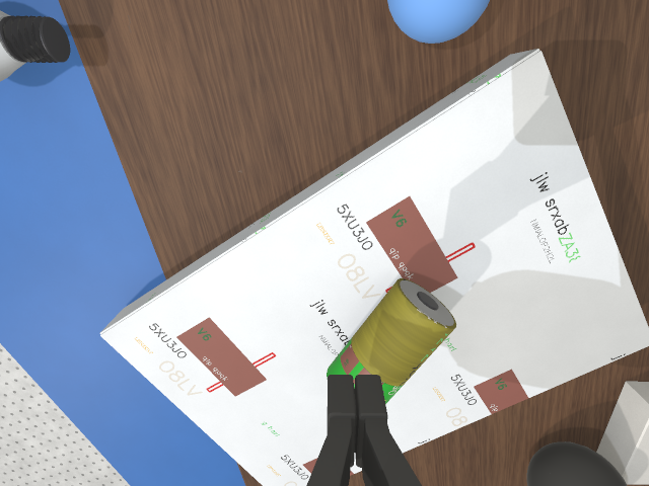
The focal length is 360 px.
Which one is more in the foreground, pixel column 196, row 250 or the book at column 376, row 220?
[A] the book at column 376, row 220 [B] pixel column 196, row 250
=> A
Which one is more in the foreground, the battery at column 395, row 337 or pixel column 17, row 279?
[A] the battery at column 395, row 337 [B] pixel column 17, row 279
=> A
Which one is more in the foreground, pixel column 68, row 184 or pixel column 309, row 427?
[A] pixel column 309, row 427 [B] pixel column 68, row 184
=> B
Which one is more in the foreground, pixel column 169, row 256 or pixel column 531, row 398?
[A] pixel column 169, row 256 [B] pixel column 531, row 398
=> A
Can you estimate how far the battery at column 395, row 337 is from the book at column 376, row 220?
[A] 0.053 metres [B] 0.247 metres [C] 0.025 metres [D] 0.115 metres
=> A
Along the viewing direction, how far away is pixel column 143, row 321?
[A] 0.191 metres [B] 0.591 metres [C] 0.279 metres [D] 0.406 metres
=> A
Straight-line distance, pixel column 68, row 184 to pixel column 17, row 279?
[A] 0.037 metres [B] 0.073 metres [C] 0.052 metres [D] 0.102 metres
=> B
